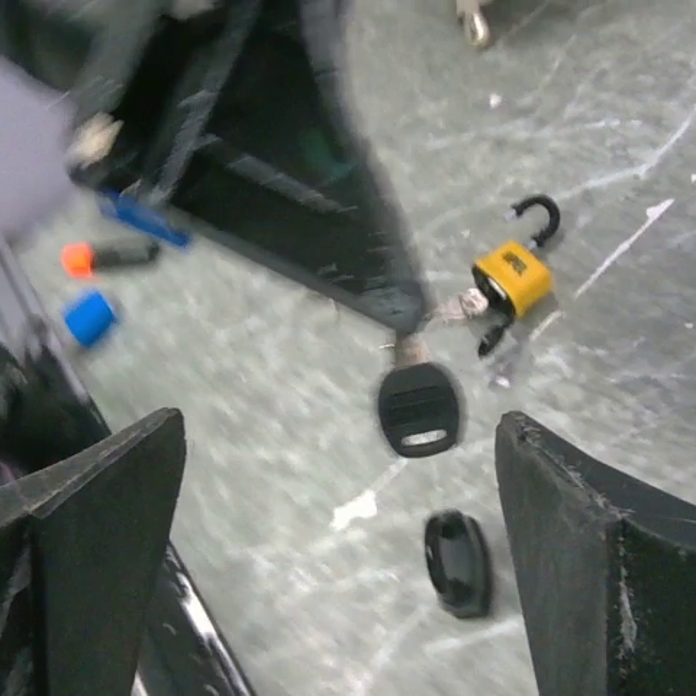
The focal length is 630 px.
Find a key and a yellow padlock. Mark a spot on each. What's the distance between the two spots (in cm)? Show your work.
Key: pixel (416, 395), depth ≈ 19.1 cm
Yellow padlock: pixel (511, 274), depth ≈ 42.8 cm
Difference across the image ≈ 10.4 cm
Depth difference = 42.8 - 19.1 = 23.7 cm
Total distance = √(difference across the image² + depth difference²) = √(10.4² + 23.7²) = 25.9 cm
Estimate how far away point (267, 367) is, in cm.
50.4
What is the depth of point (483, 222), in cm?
48.9
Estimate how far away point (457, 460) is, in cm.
41.4
